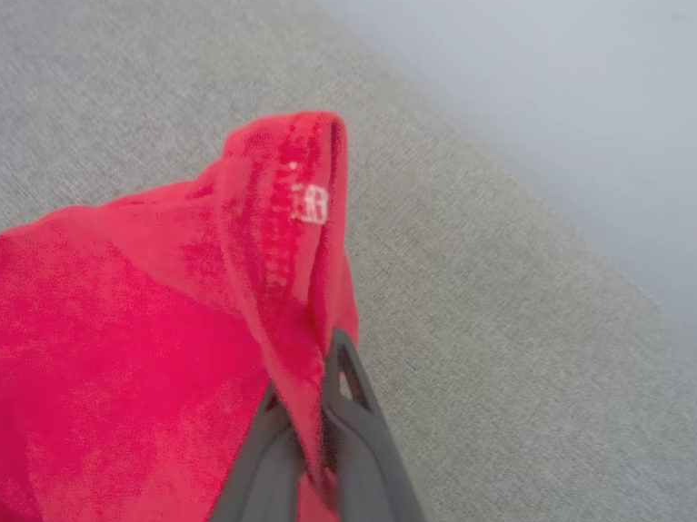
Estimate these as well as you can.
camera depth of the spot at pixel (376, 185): 24.8 centimeters
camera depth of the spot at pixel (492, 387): 22.8 centimeters
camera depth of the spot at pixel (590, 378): 24.0 centimeters
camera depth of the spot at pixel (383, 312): 22.9 centimeters
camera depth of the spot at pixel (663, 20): 28.5 centimeters
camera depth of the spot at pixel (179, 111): 24.1 centimeters
